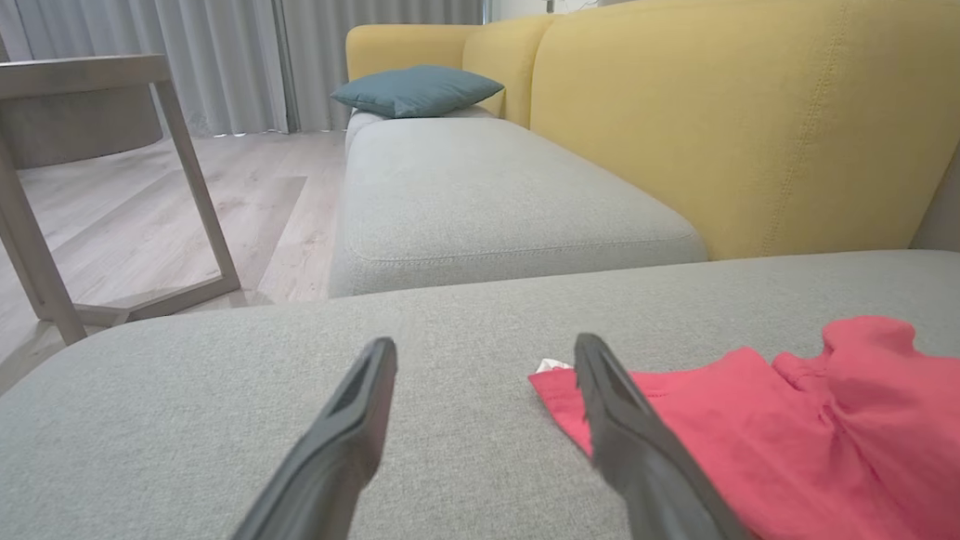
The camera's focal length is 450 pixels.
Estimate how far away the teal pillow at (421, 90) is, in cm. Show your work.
Physical span: about 65.7 cm
Edge pixels: (331, 94), (502, 88)
Span in the image = sqrt((502 - 331)^2 + (94 - 88)^2) = 171 px
Distance from the camera = focal length * physical span / span in the image = 450 * 65.7 / 171 = 172.9 cm
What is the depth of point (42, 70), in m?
0.65
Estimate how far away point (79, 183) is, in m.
2.16
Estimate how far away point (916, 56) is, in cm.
53.5
